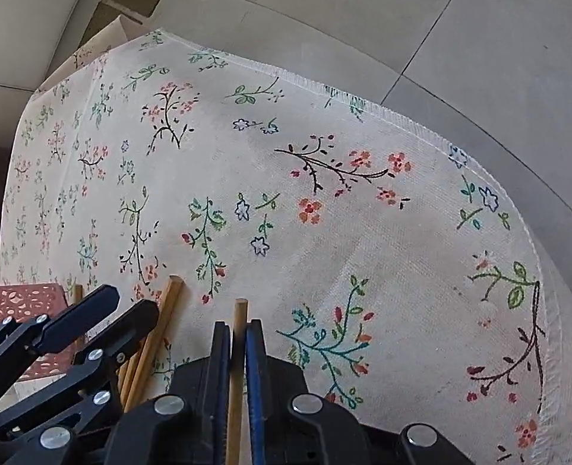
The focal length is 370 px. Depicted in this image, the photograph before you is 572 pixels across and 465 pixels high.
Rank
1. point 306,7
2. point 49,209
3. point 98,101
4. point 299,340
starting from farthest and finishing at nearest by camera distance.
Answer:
1. point 306,7
2. point 49,209
3. point 98,101
4. point 299,340

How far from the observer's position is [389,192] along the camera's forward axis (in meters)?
0.138

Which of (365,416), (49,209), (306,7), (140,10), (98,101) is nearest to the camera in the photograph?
(365,416)

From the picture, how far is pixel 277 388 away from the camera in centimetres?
8.7

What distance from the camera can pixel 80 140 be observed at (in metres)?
0.289

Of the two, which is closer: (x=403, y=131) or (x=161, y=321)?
(x=403, y=131)

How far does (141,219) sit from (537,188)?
0.359m

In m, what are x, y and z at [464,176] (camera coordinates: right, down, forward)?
(0.064, -0.020, 0.119)

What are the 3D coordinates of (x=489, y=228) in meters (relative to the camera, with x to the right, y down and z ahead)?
(0.071, -0.002, 0.113)

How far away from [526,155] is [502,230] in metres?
0.274

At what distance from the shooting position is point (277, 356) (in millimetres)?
157

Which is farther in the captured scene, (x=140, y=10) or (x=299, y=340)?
(x=140, y=10)

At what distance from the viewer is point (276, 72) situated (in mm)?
199

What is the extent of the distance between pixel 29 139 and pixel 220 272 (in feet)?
1.242

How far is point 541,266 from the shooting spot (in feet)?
0.328

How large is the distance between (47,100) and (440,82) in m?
0.448

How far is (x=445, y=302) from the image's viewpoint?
11.8 centimetres

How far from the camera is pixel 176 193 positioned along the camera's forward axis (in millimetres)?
199

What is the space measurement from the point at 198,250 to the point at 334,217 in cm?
8.0

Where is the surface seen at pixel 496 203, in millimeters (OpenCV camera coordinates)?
(73, -10, 111)

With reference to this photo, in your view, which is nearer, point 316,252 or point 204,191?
point 316,252

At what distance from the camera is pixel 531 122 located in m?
0.302

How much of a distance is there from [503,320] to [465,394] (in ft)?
0.093
